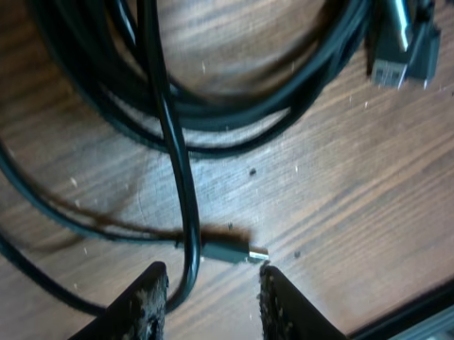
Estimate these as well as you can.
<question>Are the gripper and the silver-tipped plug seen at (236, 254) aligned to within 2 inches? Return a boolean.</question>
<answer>True</answer>
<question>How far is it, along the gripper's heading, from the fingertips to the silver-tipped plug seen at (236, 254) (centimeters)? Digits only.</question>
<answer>5</answer>
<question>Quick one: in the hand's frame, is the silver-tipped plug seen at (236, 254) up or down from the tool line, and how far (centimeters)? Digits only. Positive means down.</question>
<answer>4</answer>
